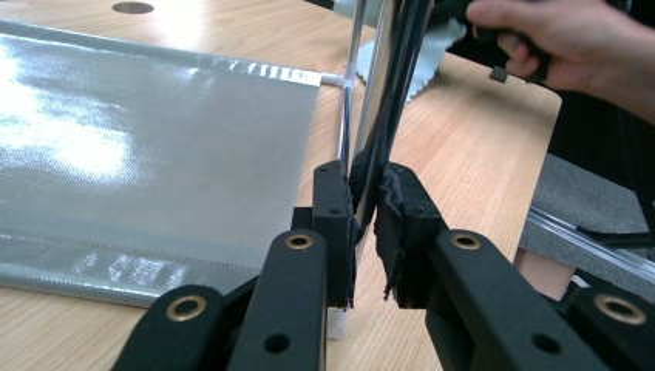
estimated depth of point (607, 337):
5.3 cm
point (258, 61) distance from lens:
37.2 cm
camera proximity point (393, 175) vs point (223, 258):
point (393, 175)
point (167, 81) camera range:
31.3 cm
point (223, 258) distance from point (252, 107):
16.0 cm
depth at point (515, 133):
33.4 cm
point (252, 107) depth:
30.0 cm
